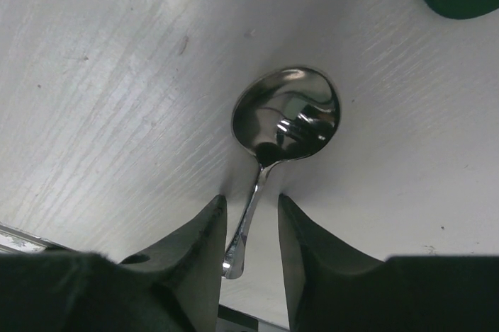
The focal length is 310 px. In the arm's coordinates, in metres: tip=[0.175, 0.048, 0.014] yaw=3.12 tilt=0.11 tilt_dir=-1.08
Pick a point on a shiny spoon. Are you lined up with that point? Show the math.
Shiny spoon: pixel (286, 116)
Going straight down, the gripper lands at: (252, 198)
Gap right in the picture ~ 0.013 m
Gap up in the picture ~ 0.051 m
Picture right, in the arm's axes = (cos(yaw), sin(yaw)) = (cos(3.12), sin(3.12)) = (-1.000, 0.022)
Picture up, in the arm's axes = (-sin(yaw), cos(yaw)) = (-0.022, -1.000)
Move = gap right * picture right + gap up * picture up = 0.013 * (-1.000, 0.022) + 0.051 * (-0.022, -1.000) = (-0.014, -0.051) m
Goal = tip + move = (0.175, 0.048) + (-0.014, -0.051) = (0.161, -0.003) m
Distance to move = sqrt((-0.014)**2 + (-0.051)**2) = 0.053 m
Lined up (within 0.02 m)? 0.053 >= 0.02, so no
